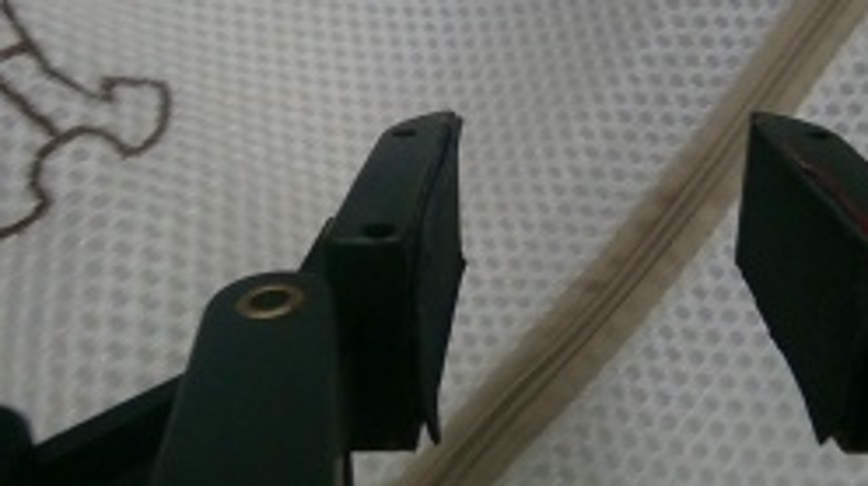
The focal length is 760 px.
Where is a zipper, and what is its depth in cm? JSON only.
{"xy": [537, 382], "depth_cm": 14.0}
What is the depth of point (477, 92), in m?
0.173
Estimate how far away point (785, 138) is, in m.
0.092
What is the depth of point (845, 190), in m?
0.081
